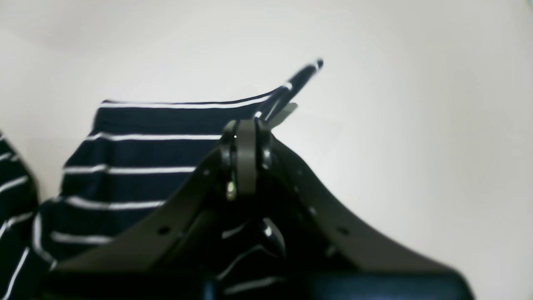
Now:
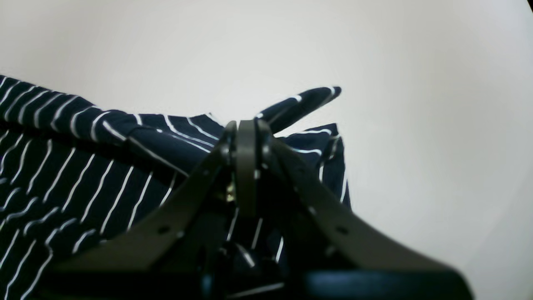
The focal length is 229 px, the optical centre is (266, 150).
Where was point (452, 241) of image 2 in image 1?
out of view
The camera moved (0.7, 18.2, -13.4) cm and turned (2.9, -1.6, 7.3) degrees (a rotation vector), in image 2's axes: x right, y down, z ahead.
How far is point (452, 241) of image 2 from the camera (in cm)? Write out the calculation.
Match in image 1: out of view, so can't triangulate
Estimated depth ~ 23.3 cm
